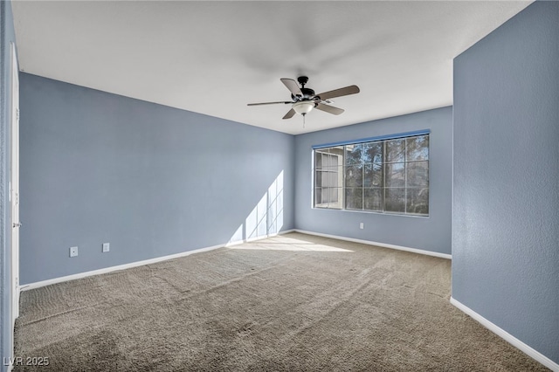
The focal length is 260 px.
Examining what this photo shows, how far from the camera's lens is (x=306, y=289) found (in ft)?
10.2

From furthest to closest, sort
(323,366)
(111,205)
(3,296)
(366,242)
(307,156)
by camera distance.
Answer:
1. (307,156)
2. (366,242)
3. (111,205)
4. (323,366)
5. (3,296)

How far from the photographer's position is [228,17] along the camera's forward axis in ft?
6.75

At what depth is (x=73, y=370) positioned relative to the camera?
5.81 ft

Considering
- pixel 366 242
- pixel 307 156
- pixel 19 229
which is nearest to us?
pixel 19 229

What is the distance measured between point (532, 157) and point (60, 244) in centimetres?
486

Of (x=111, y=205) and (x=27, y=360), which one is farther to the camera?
(x=111, y=205)

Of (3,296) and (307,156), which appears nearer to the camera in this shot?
(3,296)

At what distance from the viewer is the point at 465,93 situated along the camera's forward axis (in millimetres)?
2619

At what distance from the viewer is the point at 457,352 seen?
77.5 inches

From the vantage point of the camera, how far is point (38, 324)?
2.33 metres

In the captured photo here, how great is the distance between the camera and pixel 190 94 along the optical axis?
12.4 feet

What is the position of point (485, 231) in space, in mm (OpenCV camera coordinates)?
(1833, 409, 2350)

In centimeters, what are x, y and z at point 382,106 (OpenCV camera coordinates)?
(168, -130, 430)

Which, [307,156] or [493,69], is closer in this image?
[493,69]

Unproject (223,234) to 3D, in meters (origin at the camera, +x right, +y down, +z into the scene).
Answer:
(-1.10, 0.94, 5.14)

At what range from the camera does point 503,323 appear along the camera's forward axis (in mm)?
2150

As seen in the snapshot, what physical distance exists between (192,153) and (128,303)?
2.63 m

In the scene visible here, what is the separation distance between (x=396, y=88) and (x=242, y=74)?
6.77 feet

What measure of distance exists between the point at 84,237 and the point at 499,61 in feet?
16.1

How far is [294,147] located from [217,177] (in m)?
2.49

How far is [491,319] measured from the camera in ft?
7.44

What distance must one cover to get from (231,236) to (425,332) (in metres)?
3.77
